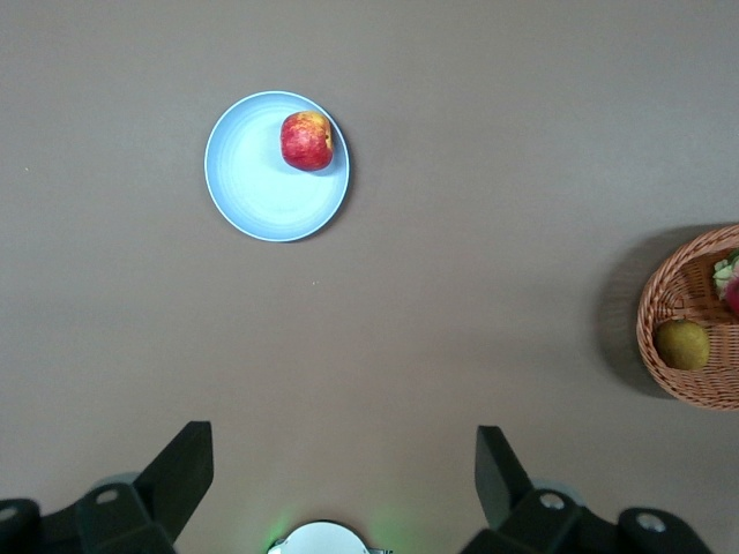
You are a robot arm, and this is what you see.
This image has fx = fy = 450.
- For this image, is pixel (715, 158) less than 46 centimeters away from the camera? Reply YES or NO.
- NO
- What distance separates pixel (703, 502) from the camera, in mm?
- Roughly 672 millimeters.
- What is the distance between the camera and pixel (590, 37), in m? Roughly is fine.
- Roughly 0.58 meters.
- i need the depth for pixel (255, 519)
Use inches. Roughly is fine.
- Maybe 29 inches.
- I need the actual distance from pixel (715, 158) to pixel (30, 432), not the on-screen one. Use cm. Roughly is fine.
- Close to 110 centimeters.
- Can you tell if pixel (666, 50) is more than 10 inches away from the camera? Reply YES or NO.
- YES
